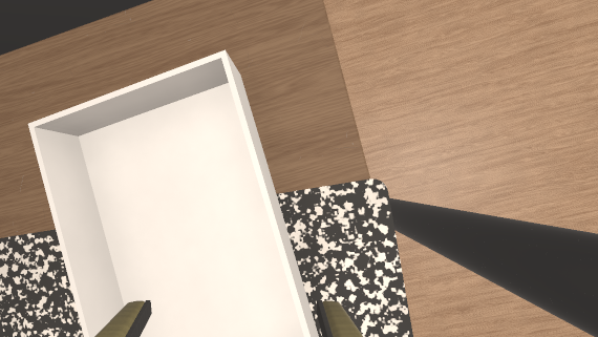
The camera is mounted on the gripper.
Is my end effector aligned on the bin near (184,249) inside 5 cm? No
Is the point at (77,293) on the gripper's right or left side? left
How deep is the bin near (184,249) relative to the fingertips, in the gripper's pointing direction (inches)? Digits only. 6.4
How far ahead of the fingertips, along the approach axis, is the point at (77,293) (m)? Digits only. 0.118
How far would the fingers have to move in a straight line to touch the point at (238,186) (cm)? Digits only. 17.1
